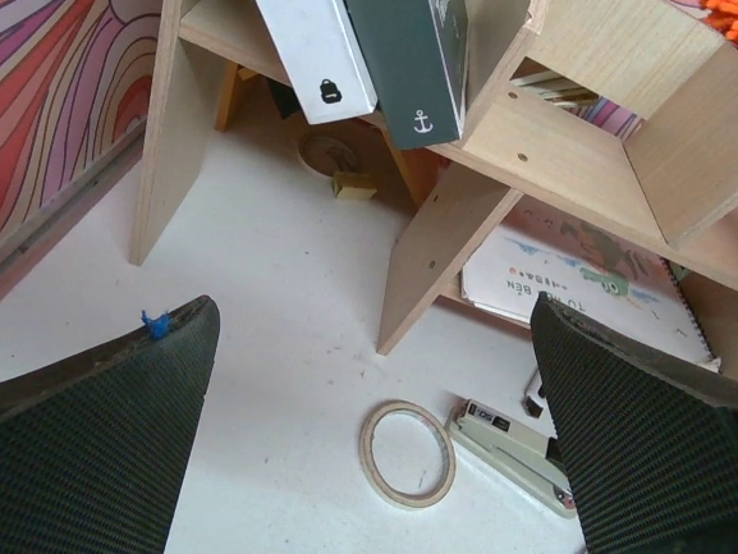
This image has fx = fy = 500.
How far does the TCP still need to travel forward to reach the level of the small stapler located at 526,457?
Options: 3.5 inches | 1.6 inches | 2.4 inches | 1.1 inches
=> 2.4 inches
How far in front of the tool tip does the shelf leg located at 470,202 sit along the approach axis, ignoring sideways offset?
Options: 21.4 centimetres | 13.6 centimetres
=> 21.4 centimetres
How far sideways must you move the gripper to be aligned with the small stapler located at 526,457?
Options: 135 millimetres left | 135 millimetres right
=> 135 millimetres right
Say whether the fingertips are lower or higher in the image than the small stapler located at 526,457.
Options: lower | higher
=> higher
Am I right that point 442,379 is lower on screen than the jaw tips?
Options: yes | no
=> yes
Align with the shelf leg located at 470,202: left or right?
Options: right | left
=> right
